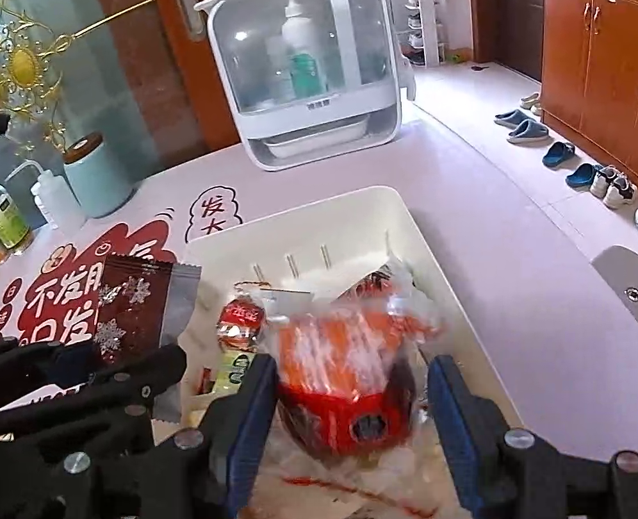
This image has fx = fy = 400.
pixel (605, 177) camera distance = 133 cm
pixel (334, 359) depth estimate = 11 cm
pixel (136, 153) farther than pixel (311, 237) by = 32 cm
camera range to pixel (471, 358) = 25 cm
